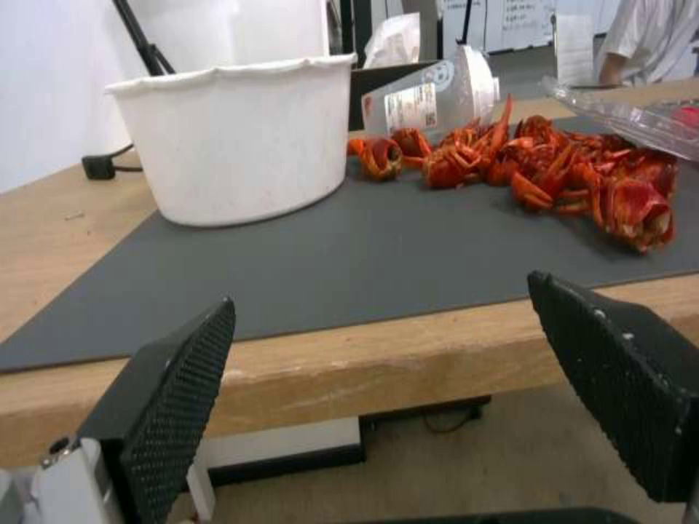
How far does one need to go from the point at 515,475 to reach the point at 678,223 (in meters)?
0.960

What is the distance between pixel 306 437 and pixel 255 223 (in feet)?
2.707

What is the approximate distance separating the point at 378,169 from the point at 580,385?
0.267 m

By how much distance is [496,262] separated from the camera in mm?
195

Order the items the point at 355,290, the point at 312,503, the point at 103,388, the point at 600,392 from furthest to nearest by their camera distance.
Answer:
1. the point at 312,503
2. the point at 355,290
3. the point at 103,388
4. the point at 600,392

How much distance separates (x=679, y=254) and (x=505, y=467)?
990 mm

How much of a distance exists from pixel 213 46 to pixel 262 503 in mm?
892

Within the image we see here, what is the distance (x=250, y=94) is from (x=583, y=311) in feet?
0.746

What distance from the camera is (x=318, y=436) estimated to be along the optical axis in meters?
1.017

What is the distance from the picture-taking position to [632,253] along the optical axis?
189 mm

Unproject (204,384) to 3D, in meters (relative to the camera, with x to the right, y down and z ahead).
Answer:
(-0.040, 0.024, 0.097)

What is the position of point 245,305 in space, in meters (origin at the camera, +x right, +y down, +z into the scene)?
(-0.055, 0.016, 0.188)

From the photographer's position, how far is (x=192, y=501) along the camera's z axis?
99.2 cm

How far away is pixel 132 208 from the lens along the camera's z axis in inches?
14.84

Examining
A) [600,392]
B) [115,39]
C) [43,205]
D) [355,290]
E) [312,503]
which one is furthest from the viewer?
[312,503]

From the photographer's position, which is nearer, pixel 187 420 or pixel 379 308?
pixel 187 420

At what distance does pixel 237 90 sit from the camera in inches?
9.64

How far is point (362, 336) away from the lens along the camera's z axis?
157 mm

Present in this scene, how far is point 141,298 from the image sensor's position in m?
0.207

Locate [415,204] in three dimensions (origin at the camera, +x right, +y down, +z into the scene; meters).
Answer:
(0.053, -0.037, 0.286)

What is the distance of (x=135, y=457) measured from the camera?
68mm

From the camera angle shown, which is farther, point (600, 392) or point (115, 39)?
point (115, 39)

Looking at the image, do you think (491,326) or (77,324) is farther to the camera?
(77,324)
